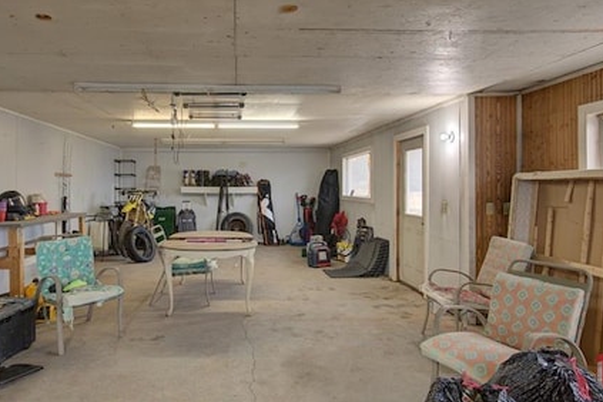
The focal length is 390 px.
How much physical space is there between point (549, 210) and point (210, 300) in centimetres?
360

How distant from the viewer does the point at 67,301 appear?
9.89ft

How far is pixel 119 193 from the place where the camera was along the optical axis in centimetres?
869

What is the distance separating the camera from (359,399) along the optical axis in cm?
264

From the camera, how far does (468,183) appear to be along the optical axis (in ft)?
14.1

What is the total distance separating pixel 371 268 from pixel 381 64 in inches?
151

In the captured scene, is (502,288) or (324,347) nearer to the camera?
(502,288)

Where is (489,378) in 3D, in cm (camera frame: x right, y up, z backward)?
(95, -92, -224)

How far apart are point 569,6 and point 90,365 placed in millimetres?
3911

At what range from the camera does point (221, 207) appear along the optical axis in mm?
9165

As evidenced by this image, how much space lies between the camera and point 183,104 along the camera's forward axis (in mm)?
4354

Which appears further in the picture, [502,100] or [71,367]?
[502,100]

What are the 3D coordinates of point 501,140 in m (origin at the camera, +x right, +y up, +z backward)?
(2.00, 0.64, -4.31)

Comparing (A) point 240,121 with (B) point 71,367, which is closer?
(B) point 71,367

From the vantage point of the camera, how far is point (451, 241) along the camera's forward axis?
183 inches

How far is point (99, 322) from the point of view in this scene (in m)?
3.75

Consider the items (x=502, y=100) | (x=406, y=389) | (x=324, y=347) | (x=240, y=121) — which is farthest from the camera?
(x=240, y=121)

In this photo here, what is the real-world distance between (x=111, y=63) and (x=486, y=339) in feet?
10.7

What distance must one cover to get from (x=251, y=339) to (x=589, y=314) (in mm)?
2666

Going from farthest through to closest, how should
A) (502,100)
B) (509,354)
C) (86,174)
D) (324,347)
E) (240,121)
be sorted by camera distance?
(86,174) → (240,121) → (502,100) → (324,347) → (509,354)

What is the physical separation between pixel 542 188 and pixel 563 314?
1.70 meters

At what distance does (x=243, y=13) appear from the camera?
2.13m

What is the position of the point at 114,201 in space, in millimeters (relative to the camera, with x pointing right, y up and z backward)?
(-4431, -17, -8586)
